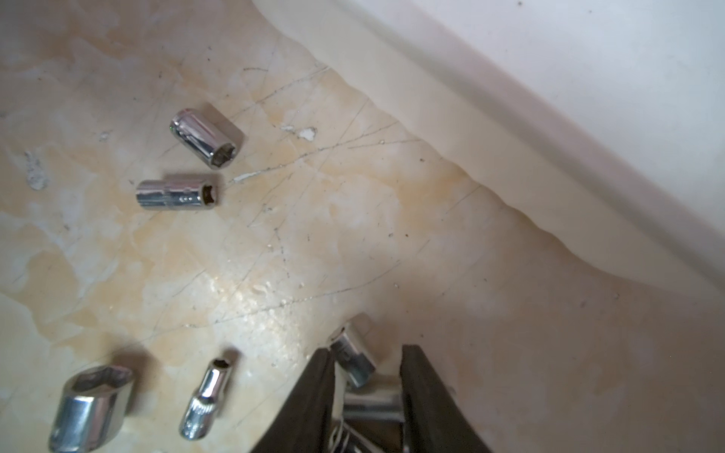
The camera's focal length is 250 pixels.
### What planar nudge makes the fingers point straight at the chrome sockets @ 204,137?
Options: left by 6 centimeters; down by 7 centimeters | right by 6 centimeters; down by 7 centimeters | right by 6 centimeters; up by 7 centimeters | left by 6 centimeters; up by 7 centimeters
left by 6 centimeters; up by 7 centimeters

### What's the distance from my viewpoint to the chrome sockets @ 204,137?
Options: 10 centimeters | 22 centimeters | 102 centimeters | 47 centimeters
10 centimeters

